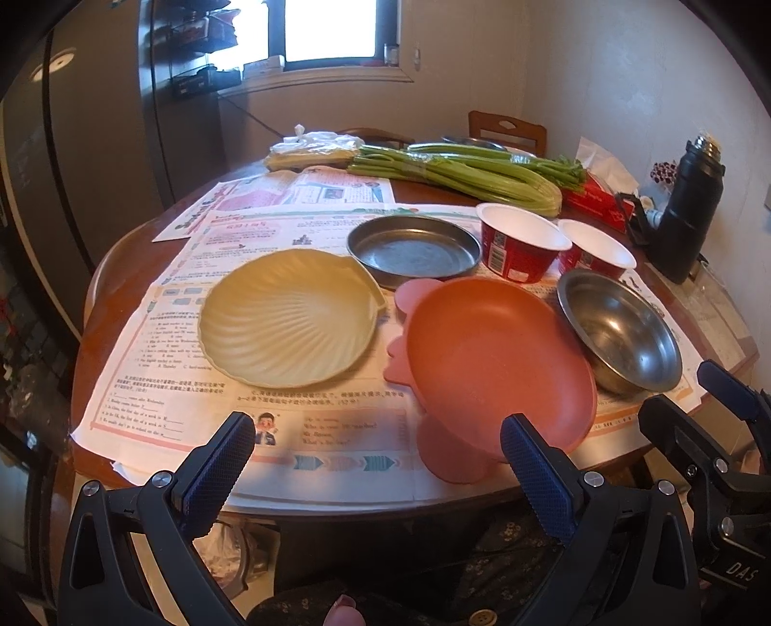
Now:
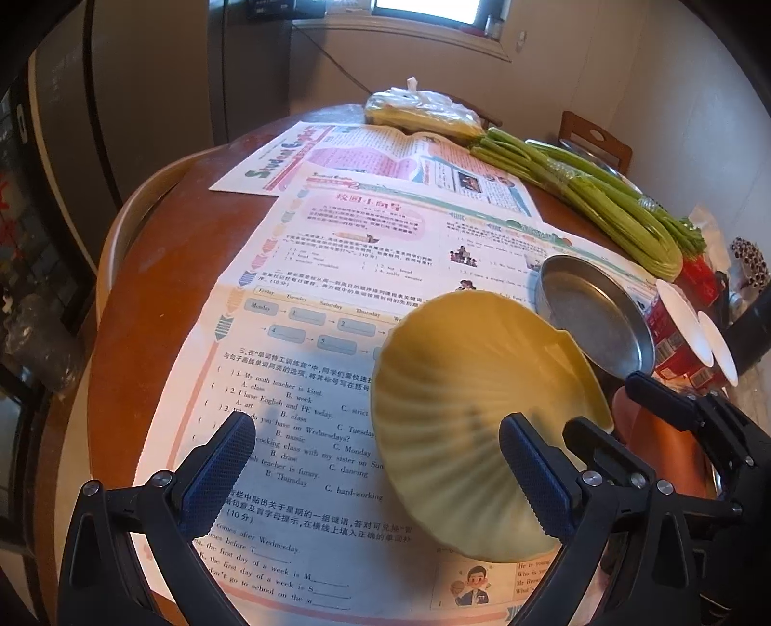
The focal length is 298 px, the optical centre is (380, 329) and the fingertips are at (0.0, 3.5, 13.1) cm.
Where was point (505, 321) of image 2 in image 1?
[303, 262]
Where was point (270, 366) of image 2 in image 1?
[171, 317]
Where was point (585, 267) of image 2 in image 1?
[412, 220]
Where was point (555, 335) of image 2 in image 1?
[343, 261]
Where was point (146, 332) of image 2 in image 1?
[111, 320]
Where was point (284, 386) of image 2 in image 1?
[175, 324]
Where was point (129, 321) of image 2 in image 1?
[101, 318]
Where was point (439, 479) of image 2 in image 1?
[237, 350]
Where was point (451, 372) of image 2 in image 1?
[261, 298]
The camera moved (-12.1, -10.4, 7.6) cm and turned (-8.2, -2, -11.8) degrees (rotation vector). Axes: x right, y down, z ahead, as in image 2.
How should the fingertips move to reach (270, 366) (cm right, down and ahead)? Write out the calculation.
In image 1: (171, 317)
Lens distortion: too large to triangulate
Depth ≈ 15.5 cm
Right of the camera ≈ -6.0 cm
Down from the camera ≈ 2.0 cm
Offset = (right, down, depth) - fingertips = (-6.0, 2.0, 15.5) - (0.0, 3.5, 13.1) = (-6.0, -1.5, 2.4) cm
Is that point where the fingertips would close? no
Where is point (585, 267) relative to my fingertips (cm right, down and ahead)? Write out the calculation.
In image 1: (412, 220)
Lens distortion: too large to triangulate
Depth ≈ 24.0 cm
Right of the camera ≈ 20.3 cm
Down from the camera ≈ -6.2 cm
Offset = (right, down, depth) - fingertips = (20.3, -6.2, 24.0) - (0.0, 3.5, 13.1) = (20.3, -9.7, 10.9) cm
Is that point where the fingertips would close? no
